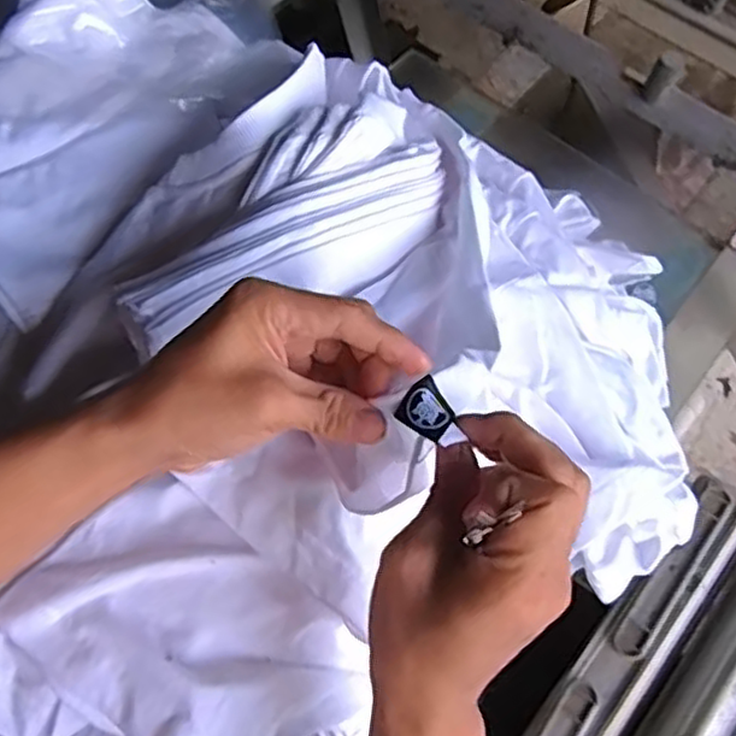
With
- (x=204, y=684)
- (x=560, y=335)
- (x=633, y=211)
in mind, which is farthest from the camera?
(x=633, y=211)

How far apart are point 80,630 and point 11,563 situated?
0.191 ft

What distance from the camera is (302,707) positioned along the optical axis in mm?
403

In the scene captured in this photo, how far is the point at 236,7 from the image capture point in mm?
648

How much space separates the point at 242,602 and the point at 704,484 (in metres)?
0.816

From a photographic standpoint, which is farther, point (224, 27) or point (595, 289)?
point (224, 27)

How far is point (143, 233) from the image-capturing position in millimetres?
517

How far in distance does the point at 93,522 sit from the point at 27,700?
0.092 meters

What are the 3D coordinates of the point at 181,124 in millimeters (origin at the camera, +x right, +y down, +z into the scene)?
(-142, -186, 569)

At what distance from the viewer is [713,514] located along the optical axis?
1.016m

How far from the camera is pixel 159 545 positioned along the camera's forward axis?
1.343 feet

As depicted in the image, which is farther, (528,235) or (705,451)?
(705,451)

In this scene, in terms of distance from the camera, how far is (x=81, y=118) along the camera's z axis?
57.6cm

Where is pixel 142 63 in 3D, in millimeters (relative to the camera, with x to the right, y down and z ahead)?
(-183, -248, 601)

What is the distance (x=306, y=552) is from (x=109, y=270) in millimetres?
237

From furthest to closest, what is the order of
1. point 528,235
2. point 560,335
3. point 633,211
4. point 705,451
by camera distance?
point 705,451 → point 633,211 → point 528,235 → point 560,335

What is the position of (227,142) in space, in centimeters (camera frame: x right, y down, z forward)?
(-9.5, -15.2, 50.2)

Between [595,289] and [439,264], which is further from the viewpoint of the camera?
[595,289]

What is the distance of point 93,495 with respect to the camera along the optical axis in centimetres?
34.6

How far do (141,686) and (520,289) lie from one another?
352mm

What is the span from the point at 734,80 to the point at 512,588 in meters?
0.713

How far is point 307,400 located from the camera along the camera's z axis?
1.090 ft

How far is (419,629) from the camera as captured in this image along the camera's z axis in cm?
30.8
